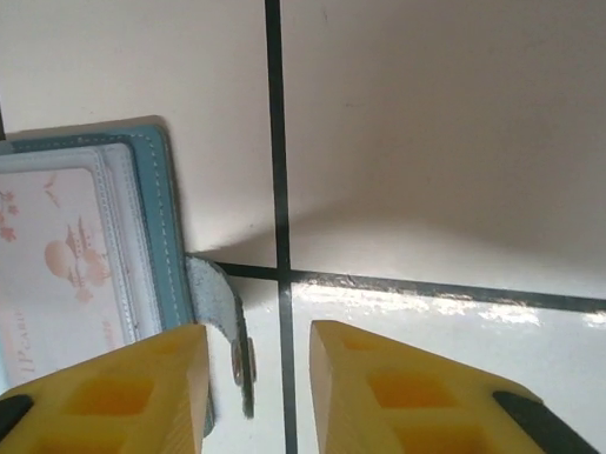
Q: Which of the pale pink credit card at pixel [34, 219] or the small grey strap at pixel [218, 306] would a wiper moving upward from the image's bottom border reach sooner?
A: The small grey strap.
Q: With pixel rows counted downward from the top edge, which has the larger row number, the small grey strap at pixel [218, 306] or the pale pink credit card at pixel [34, 219]?
A: The small grey strap.
Q: If a robot told to pick up whichever of the pale pink credit card at pixel [34, 219] or the small grey strap at pixel [218, 306] is on the right grabbed the wrong one, which did it grab?
A: The pale pink credit card.
